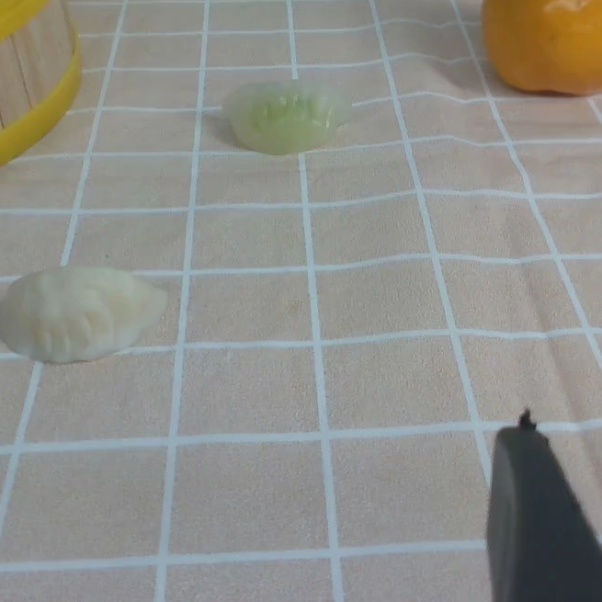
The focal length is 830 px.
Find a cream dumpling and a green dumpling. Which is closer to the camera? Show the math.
Cream dumpling: at (79, 312), depth: about 28.3 cm
Green dumpling: at (284, 116), depth: about 37.5 cm
Compare the depths: 28.3 < 37.5
Closer: cream dumpling
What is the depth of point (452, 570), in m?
0.231
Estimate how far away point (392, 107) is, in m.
0.404
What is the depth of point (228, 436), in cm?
26.5
